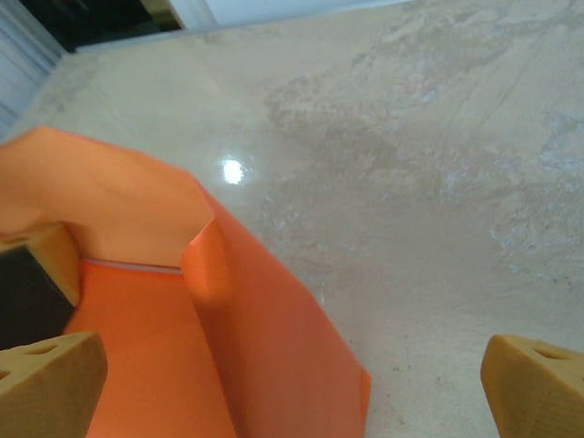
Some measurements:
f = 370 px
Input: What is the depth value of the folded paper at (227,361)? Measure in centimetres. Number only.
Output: 9.0
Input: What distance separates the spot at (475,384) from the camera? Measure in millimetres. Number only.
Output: 232
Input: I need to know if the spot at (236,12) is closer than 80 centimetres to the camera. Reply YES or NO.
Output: YES
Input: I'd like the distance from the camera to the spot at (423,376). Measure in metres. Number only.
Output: 0.243
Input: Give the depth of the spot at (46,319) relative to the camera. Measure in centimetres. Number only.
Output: 15.3
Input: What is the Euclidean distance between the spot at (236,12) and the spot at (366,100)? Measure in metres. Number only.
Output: 0.352
